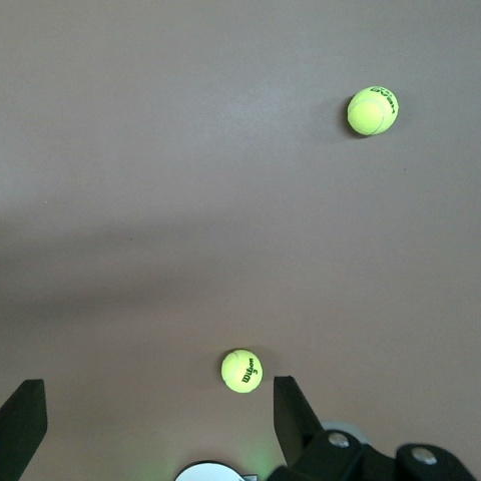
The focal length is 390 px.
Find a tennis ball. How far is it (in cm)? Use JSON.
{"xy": [374, 107], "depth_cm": 53.9}
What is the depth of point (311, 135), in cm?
60.0
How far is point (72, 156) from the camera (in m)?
0.62
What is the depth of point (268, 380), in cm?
69.4
